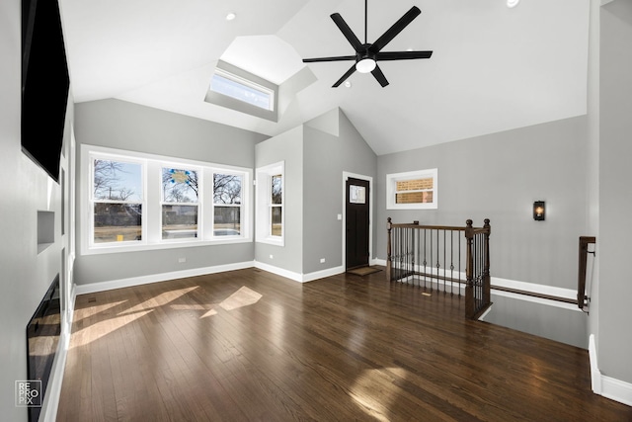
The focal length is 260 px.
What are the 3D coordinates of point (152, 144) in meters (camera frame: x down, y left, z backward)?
(-1.20, 2.97, -4.70)

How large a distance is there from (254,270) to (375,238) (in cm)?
311

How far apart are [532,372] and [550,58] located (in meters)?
3.93

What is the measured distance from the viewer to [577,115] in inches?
158

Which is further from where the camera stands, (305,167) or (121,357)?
(305,167)

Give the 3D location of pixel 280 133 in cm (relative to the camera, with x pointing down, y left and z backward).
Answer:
(-176, 80, -589)

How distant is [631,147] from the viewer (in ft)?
5.81

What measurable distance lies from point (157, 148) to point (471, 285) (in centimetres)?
556

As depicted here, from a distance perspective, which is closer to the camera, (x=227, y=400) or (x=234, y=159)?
(x=227, y=400)

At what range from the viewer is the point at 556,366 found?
7.46ft

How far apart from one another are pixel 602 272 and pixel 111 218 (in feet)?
20.1

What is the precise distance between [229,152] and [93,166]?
2.34m

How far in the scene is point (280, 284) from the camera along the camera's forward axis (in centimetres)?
475

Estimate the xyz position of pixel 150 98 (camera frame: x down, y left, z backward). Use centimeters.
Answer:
(-196, 288, -450)

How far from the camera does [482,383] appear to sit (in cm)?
204

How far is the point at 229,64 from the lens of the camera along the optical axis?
17.7ft

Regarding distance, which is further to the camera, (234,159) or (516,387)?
(234,159)

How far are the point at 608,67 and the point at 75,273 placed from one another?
652 cm

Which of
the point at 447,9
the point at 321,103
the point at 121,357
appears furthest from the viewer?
the point at 321,103

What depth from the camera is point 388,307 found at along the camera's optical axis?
365 centimetres

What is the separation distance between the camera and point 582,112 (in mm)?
3965

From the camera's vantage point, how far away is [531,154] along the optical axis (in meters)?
4.44

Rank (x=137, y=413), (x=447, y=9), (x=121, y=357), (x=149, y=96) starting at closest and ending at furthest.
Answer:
(x=137, y=413)
(x=121, y=357)
(x=447, y=9)
(x=149, y=96)
